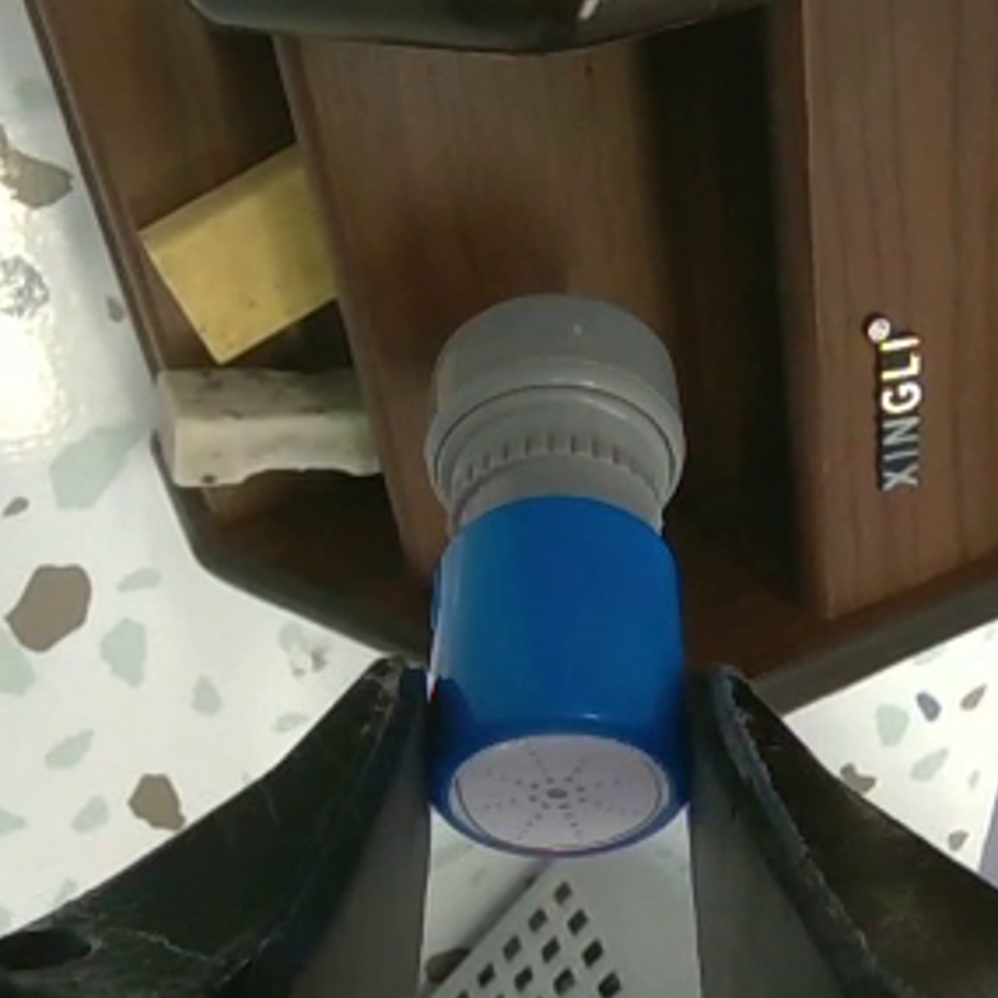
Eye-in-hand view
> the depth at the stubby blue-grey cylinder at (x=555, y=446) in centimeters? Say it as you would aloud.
fifteen centimetres
